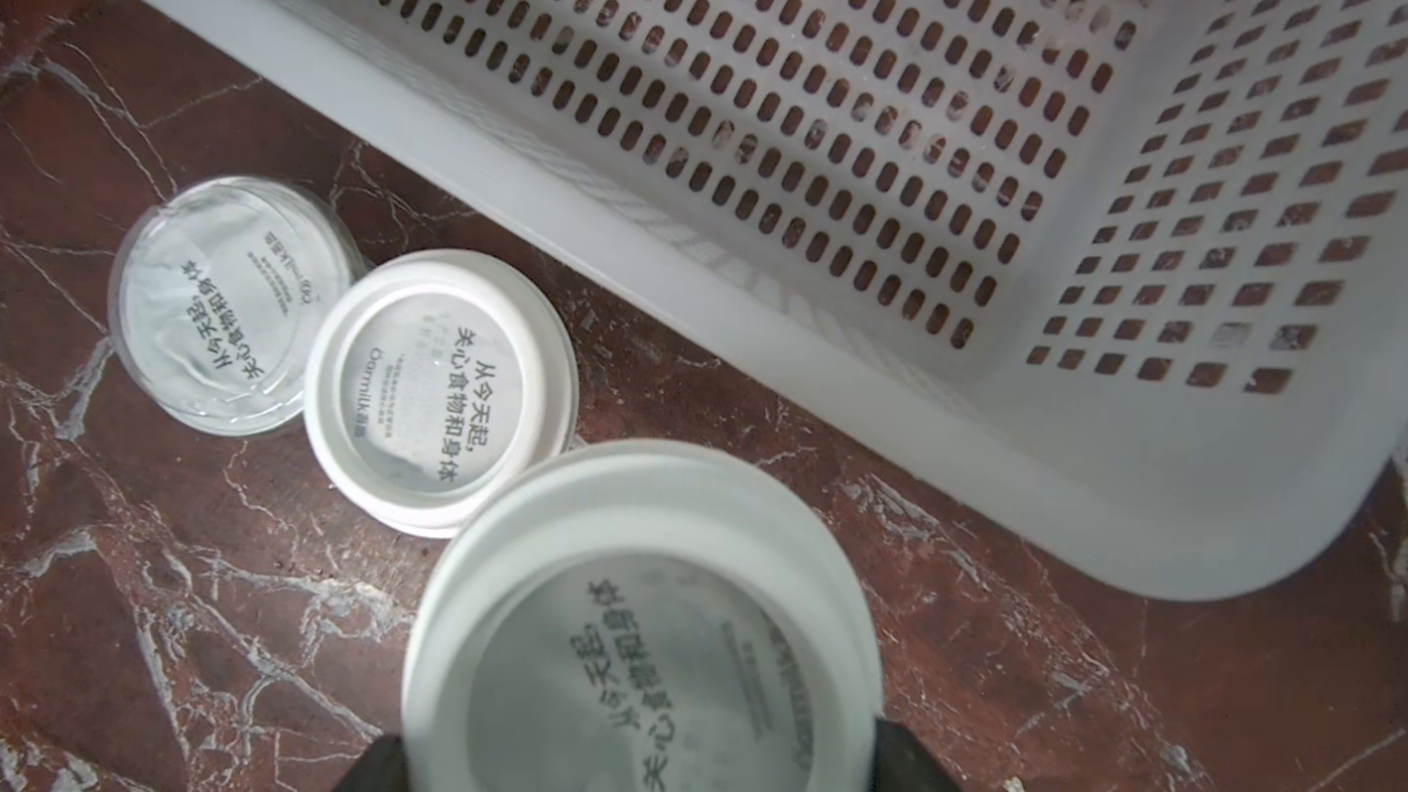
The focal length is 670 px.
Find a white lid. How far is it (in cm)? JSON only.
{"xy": [441, 374], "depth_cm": 17.9}
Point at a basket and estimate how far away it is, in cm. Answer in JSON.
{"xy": [1122, 254], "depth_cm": 20.4}
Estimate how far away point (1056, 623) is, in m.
0.234
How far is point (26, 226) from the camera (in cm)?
26.3
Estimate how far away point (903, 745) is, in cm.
8.6
